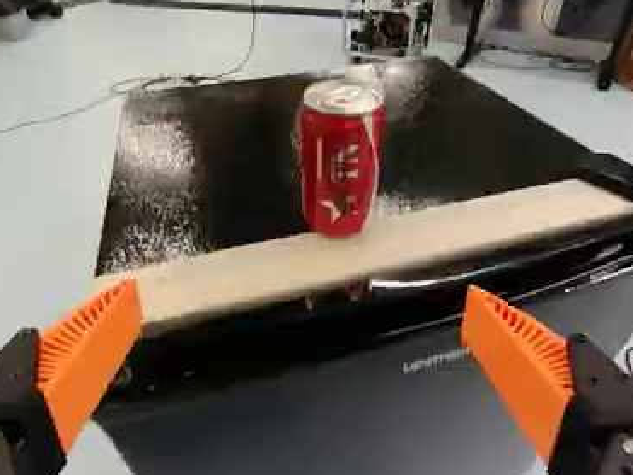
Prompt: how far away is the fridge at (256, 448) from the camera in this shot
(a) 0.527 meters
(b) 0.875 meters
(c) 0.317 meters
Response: (c)

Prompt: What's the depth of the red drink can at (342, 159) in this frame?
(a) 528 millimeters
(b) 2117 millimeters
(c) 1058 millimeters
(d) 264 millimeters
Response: (d)

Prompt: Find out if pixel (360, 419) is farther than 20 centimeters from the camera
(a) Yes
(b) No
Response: (a)

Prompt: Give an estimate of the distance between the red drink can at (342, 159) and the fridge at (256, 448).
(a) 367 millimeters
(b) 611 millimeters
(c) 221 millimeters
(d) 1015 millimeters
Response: (c)

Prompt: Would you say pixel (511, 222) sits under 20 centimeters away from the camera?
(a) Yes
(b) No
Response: (b)

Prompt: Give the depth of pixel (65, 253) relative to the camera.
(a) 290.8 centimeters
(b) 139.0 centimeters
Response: (b)

